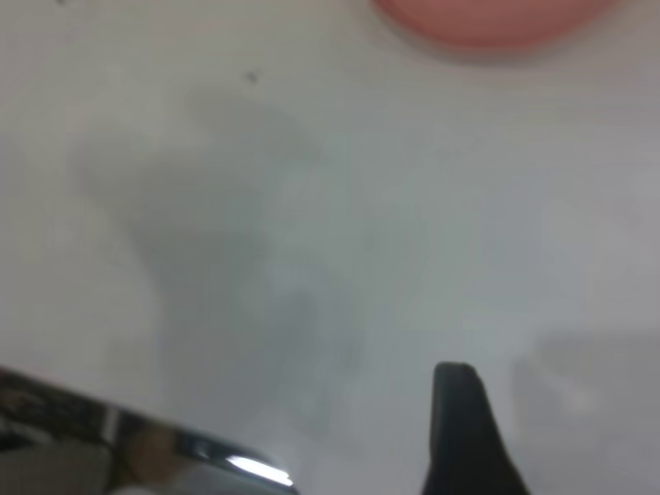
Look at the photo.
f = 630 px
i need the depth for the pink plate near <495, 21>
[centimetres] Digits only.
40
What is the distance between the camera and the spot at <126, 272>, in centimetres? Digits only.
45
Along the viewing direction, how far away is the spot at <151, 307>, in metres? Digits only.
0.44
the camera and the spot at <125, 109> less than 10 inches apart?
No.
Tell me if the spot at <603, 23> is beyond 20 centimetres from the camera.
Yes.
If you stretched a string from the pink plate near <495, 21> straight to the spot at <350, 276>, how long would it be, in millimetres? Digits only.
186
